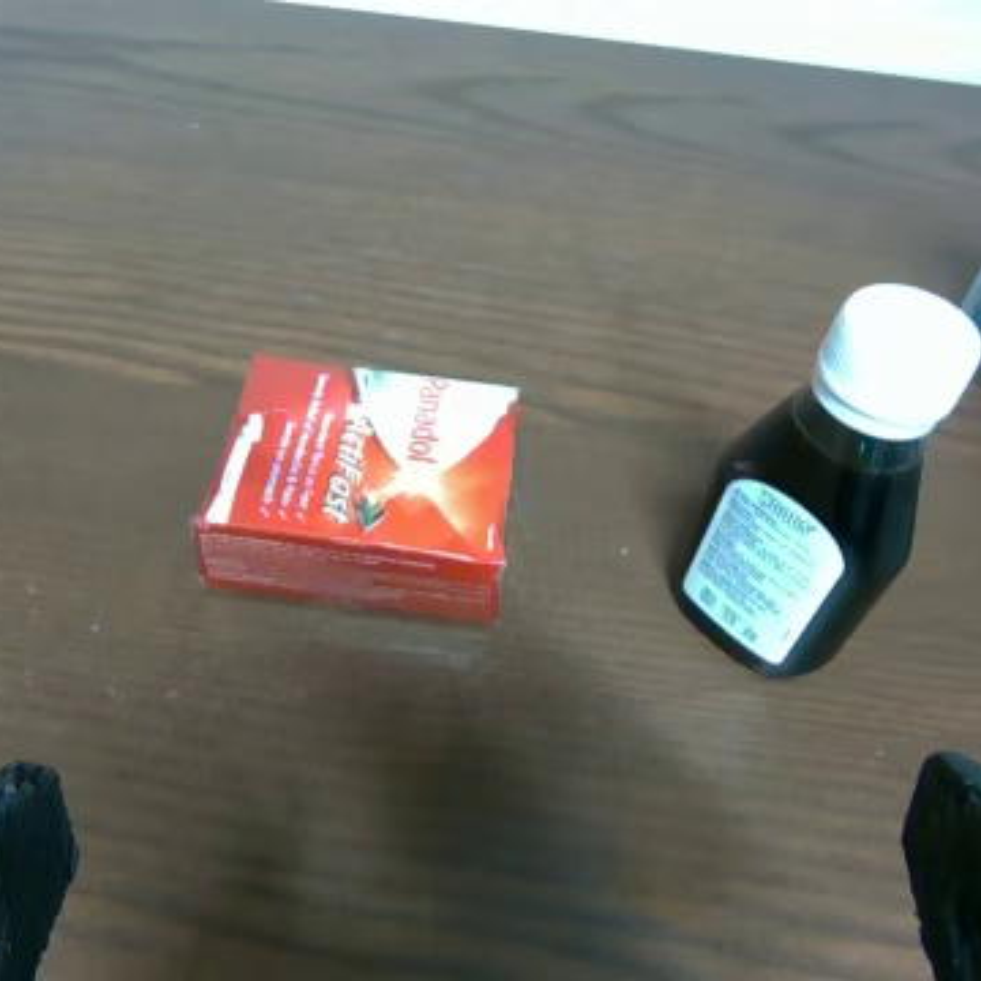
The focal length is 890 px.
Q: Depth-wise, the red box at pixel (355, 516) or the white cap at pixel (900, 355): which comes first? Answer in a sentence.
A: That would be the white cap.
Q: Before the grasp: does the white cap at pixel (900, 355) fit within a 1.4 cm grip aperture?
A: No.
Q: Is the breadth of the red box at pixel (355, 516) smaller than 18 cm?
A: Yes.
